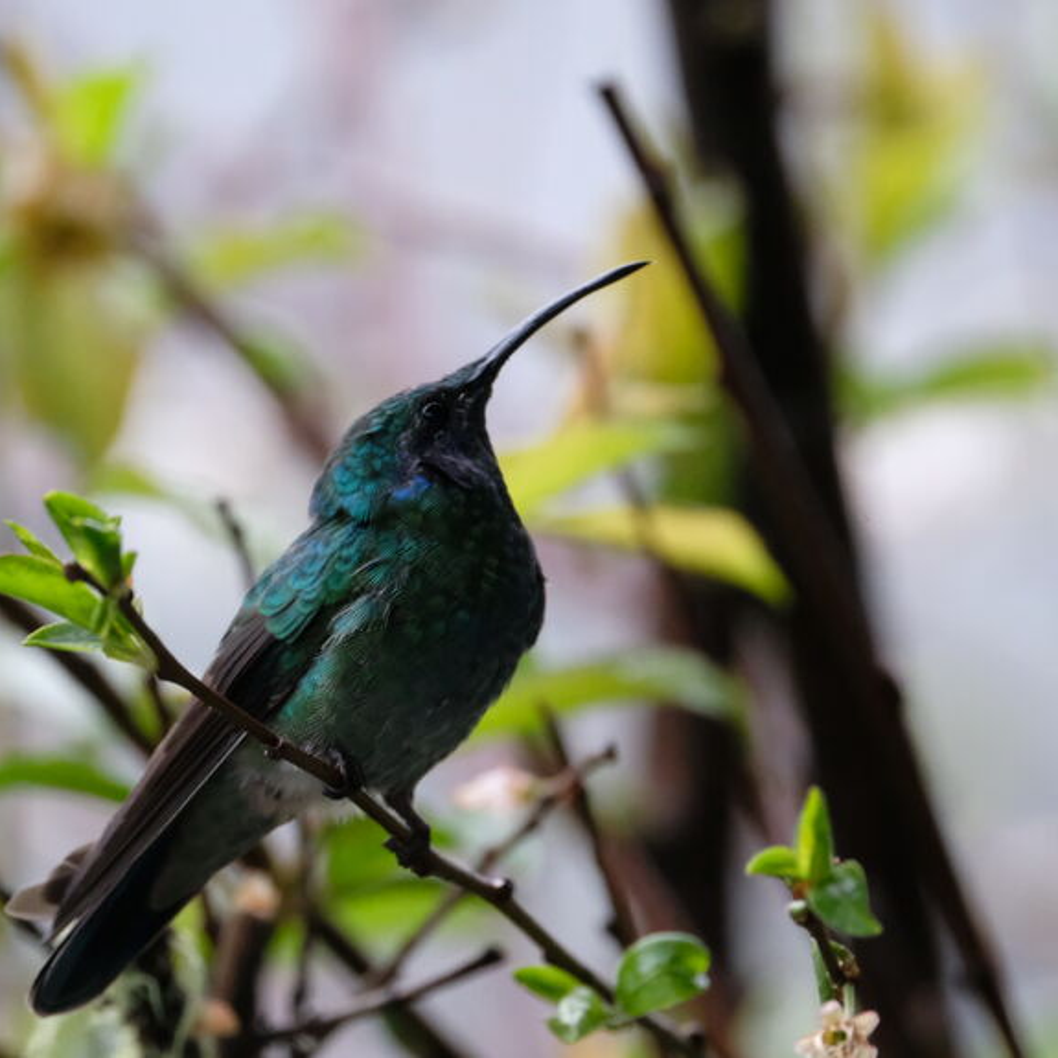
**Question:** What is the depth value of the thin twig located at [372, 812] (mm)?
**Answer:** I'd estimate 274 millimeters.

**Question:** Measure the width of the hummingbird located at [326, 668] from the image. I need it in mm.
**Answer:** Something like 29 millimeters.

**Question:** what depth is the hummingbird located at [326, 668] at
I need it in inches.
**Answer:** Estimated at 12.9 inches.

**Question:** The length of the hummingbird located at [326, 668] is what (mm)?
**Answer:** I make the hummingbird located at [326, 668] about 111 millimeters.

